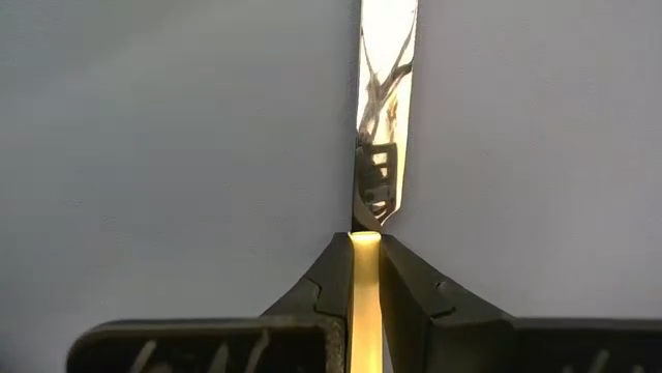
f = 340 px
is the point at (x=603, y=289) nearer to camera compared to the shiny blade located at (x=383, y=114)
no
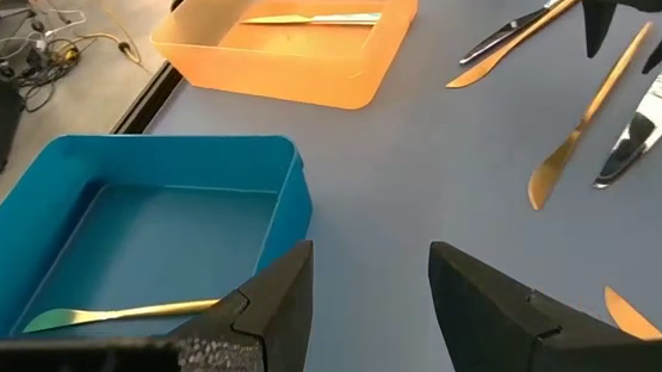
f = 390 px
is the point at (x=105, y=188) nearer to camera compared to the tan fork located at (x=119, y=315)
no
